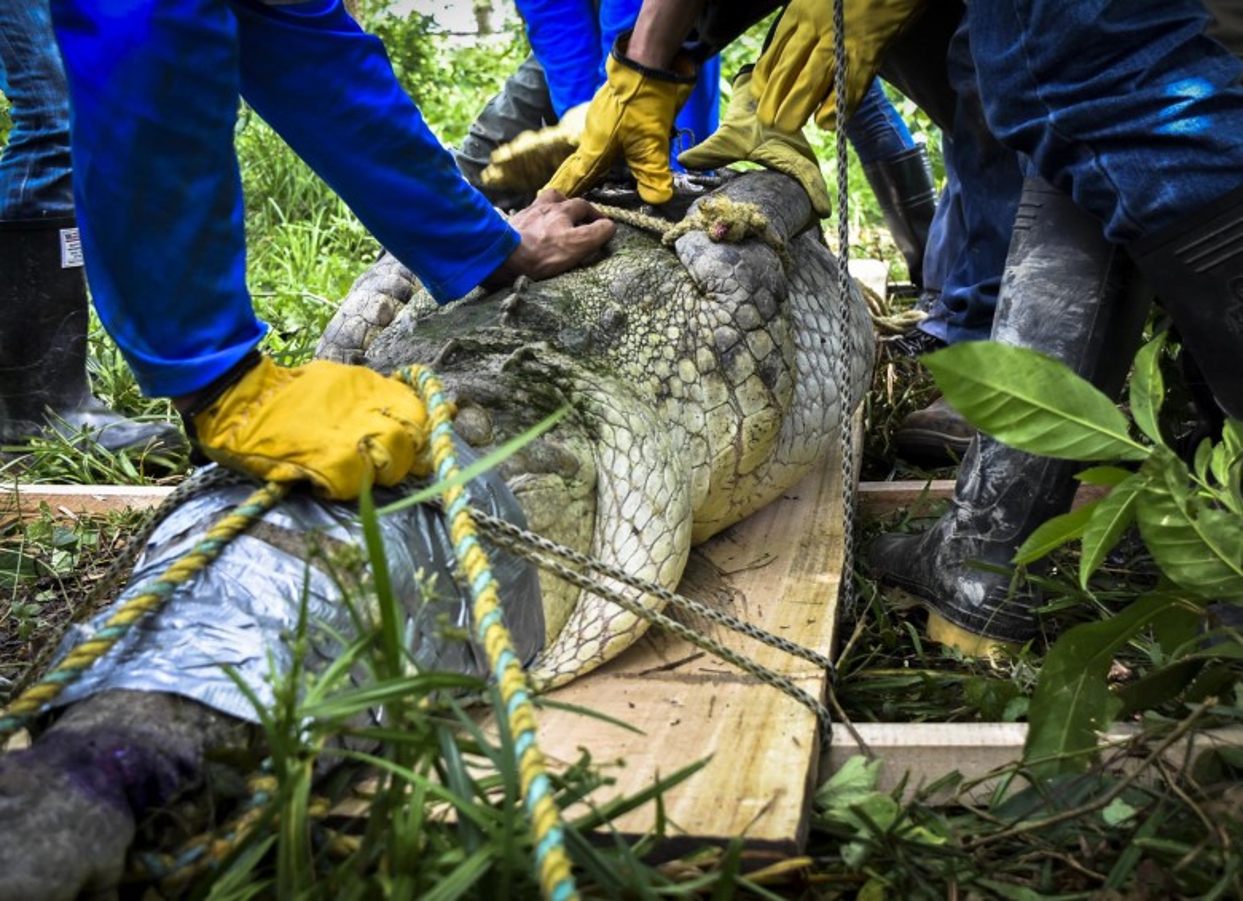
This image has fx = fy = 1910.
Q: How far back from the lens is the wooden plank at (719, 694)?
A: 1.47 meters, roughly.
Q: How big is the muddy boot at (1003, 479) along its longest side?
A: I'd guess 0.39 meters.
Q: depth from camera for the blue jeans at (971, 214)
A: 2.32 meters.
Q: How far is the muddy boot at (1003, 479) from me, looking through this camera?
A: Maybe 1.69 meters.
